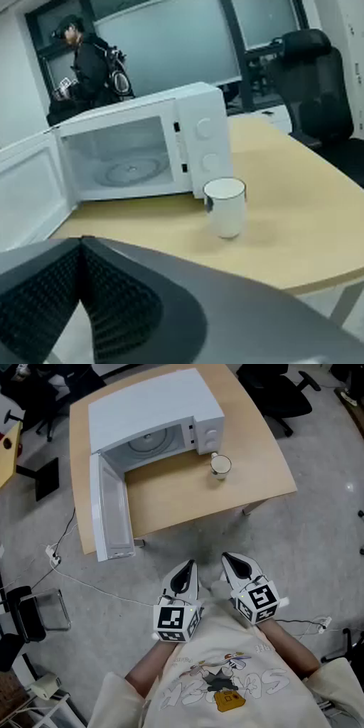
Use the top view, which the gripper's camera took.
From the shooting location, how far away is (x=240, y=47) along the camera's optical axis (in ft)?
7.82

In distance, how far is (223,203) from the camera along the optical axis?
40.6cm

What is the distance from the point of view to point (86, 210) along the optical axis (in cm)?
57.0

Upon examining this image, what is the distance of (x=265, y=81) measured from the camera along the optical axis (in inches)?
101.76

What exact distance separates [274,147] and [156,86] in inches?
85.79

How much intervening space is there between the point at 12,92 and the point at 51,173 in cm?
288.5

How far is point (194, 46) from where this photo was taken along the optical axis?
7.835 ft

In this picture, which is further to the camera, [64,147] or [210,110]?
[64,147]

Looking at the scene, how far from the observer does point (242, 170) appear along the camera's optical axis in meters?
0.67

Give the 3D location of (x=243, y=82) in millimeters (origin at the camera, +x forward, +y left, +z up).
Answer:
(2574, -796, 1123)

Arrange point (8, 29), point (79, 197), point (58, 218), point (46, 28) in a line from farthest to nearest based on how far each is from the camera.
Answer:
point (46, 28) > point (8, 29) > point (79, 197) > point (58, 218)

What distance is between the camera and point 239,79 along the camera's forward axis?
8.449ft

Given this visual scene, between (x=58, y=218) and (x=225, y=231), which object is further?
(x=58, y=218)

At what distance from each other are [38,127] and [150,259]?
3150 millimetres

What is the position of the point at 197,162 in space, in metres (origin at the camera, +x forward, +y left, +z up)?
(0.509, -0.036, 0.044)

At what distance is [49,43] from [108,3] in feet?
3.42

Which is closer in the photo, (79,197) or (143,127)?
(79,197)

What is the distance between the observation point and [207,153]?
1.629 feet

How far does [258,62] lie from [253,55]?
0.10 meters

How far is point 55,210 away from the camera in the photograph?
49.1cm

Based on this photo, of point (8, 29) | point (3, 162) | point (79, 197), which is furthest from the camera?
point (8, 29)

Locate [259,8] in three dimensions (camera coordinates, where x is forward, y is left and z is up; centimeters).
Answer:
(220.2, -108.9, 189.4)

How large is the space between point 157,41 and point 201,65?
615 mm
